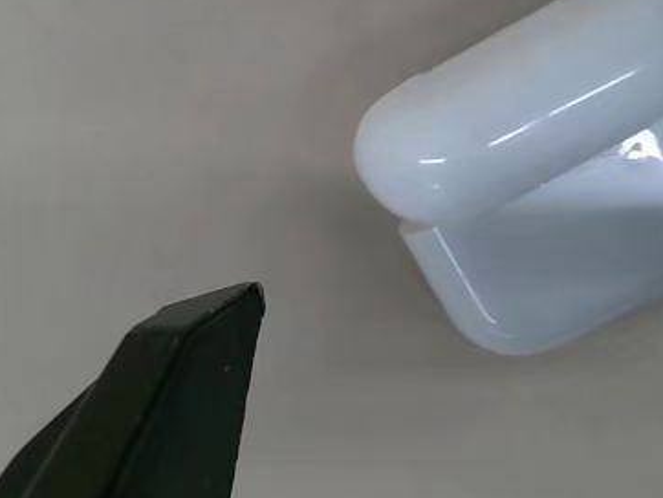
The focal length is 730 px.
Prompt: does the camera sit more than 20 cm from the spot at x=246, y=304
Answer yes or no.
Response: No

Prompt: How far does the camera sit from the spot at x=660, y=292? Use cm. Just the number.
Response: 10.3

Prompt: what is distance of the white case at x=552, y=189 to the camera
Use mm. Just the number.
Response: 97

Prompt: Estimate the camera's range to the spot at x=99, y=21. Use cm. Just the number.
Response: 11.4

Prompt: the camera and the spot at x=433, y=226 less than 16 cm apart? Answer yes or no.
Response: Yes

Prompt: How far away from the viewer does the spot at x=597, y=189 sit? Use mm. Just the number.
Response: 97

